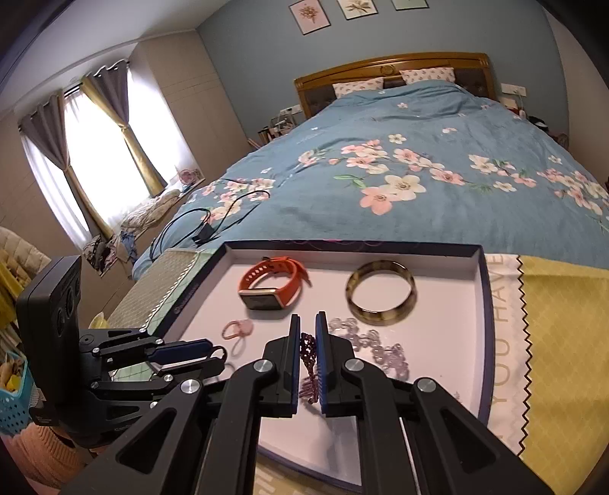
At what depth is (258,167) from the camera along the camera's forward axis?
105.2 cm

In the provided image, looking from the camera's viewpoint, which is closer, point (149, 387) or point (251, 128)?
point (149, 387)

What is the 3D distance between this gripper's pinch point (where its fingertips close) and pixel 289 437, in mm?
87

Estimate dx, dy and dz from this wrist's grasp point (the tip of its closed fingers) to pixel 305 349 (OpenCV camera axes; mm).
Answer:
(-1, 12, -3)

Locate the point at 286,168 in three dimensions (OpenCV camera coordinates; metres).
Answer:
(-0.075, -0.373, 0.868)

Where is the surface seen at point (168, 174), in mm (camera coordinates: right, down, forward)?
(-1565, -1017, 2185)

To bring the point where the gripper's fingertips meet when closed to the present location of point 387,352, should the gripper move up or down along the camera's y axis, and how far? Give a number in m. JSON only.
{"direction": "down", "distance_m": 0.029}

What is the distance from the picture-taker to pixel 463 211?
0.333 meters

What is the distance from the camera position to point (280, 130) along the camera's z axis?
2187mm

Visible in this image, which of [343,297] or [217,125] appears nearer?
[343,297]

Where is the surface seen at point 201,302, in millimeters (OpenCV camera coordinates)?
(-131, 49, 272)

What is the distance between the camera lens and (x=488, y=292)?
12.8cm

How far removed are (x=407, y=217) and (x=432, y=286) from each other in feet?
0.714

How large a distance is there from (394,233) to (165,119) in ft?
8.548

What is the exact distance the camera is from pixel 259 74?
6.211 ft

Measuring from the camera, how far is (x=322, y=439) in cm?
12.5

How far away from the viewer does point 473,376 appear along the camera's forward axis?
0.116 meters

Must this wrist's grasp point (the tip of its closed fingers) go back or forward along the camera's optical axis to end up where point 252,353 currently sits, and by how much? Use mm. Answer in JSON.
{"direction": "forward", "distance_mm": 67}

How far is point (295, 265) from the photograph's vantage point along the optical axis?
237 mm

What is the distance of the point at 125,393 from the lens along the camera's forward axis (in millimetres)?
101

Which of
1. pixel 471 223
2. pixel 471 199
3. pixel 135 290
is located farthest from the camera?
pixel 135 290

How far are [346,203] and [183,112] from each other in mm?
2449

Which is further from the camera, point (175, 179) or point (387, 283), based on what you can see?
point (175, 179)

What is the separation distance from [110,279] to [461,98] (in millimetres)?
2978

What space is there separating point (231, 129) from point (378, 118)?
6.977ft

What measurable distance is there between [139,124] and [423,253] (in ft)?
9.285

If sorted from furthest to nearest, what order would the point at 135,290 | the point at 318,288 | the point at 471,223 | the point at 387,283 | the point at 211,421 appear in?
1. the point at 135,290
2. the point at 471,223
3. the point at 318,288
4. the point at 387,283
5. the point at 211,421
